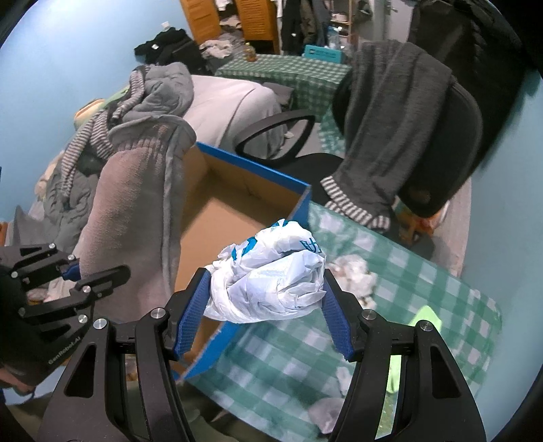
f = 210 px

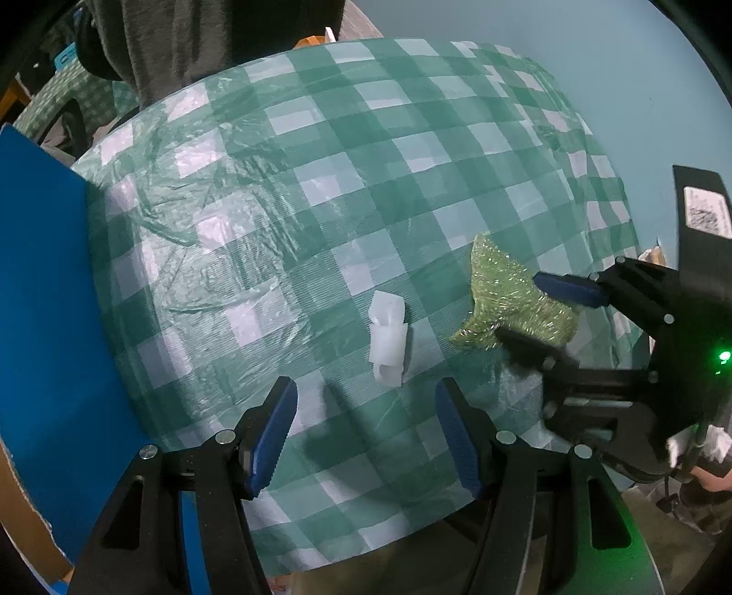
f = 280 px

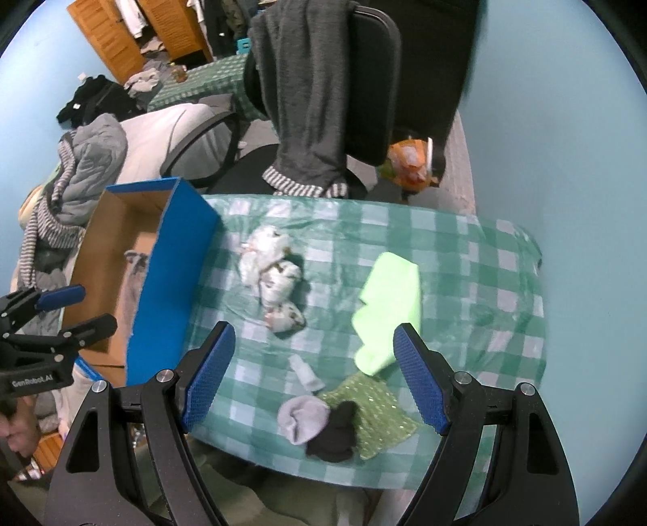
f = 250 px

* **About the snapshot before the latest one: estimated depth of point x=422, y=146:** 0.158 m.
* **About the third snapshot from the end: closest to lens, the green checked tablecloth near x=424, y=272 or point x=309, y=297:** Point x=309, y=297.
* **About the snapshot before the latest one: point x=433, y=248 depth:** 0.158 m.
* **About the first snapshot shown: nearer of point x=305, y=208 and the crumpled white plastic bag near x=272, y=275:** The crumpled white plastic bag near x=272, y=275.
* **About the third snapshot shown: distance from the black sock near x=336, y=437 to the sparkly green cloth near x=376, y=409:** 0.057 m.
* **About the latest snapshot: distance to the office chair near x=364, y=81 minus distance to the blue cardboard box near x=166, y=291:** 0.099 m.
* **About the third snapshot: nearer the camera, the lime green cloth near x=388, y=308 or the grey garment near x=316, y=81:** The lime green cloth.
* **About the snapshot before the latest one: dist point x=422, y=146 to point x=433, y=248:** 0.070 m.
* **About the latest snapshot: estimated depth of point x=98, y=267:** 0.337 m.
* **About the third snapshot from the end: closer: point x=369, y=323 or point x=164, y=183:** Point x=369, y=323.
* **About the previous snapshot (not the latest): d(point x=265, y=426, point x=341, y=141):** 0.158 m.
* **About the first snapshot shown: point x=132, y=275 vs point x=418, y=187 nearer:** Point x=132, y=275.
